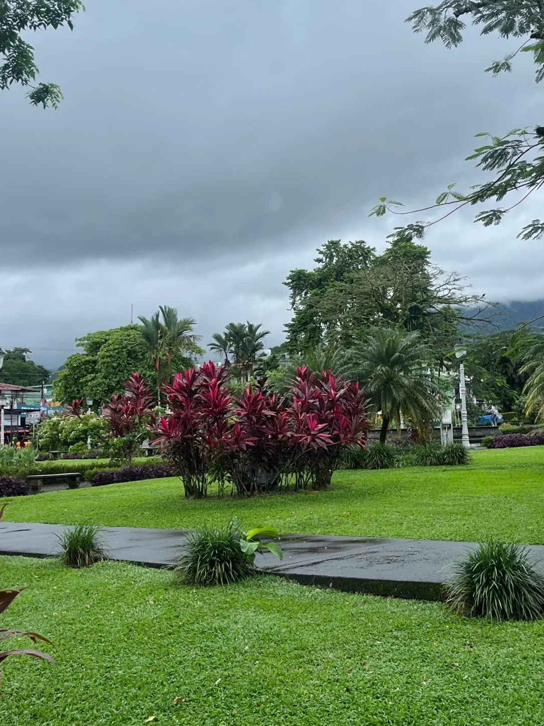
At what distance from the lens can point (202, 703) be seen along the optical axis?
341 centimetres

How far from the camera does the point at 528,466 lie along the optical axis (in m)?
16.9

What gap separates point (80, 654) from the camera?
14.0ft

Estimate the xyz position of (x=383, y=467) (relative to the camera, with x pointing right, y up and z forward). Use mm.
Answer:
(2782, -2545, 19019)

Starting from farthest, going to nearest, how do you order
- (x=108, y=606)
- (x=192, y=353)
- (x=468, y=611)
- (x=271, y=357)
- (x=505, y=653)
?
1. (x=192, y=353)
2. (x=271, y=357)
3. (x=108, y=606)
4. (x=468, y=611)
5. (x=505, y=653)

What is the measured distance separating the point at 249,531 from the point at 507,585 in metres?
2.61

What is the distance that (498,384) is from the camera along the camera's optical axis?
3044 cm

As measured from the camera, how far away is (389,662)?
12.3 feet

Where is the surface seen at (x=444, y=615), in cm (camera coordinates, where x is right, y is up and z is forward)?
(100, -145, 450)

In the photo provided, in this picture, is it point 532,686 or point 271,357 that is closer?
point 532,686

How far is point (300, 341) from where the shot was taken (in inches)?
1379

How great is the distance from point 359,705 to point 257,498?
30.9 ft

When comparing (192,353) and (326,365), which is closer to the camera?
(326,365)

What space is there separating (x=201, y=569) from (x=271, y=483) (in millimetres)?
7558

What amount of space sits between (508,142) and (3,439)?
30.5 m

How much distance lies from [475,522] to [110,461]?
17763mm

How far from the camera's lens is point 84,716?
3.40m

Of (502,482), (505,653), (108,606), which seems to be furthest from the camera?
(502,482)

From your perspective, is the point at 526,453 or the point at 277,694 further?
the point at 526,453

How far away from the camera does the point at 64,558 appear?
23.7ft

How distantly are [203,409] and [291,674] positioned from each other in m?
8.36

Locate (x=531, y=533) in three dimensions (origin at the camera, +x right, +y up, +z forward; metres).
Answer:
(2.45, -1.60, 7.20)

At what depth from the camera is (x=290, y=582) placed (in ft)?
18.6
